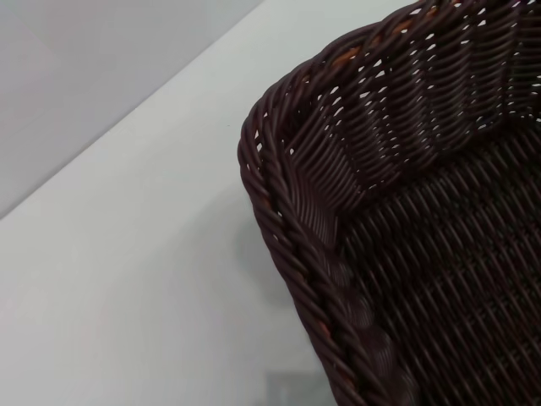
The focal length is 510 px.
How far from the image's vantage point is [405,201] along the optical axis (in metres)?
0.325

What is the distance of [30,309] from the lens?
0.337 metres

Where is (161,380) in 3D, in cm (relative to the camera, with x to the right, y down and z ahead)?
(-6.1, 10.2, 30.3)

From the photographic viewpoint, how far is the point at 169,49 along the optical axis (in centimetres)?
35.5

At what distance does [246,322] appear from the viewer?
1.007 ft

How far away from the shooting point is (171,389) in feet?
0.984

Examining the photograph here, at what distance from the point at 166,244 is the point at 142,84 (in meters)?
0.116

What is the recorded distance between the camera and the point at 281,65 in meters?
0.361

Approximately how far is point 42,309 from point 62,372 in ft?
0.144

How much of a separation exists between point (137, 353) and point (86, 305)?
0.157 feet

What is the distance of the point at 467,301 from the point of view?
0.298 metres

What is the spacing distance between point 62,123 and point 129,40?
70 mm

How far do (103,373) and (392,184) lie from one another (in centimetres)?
21.2

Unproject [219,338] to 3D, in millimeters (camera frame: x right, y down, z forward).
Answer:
(-27, 79, 307)

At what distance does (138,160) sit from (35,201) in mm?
79

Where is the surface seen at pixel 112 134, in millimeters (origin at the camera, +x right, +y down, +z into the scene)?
(-109, -50, 370)

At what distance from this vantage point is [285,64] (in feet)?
1.185

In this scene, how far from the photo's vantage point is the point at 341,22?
357 mm
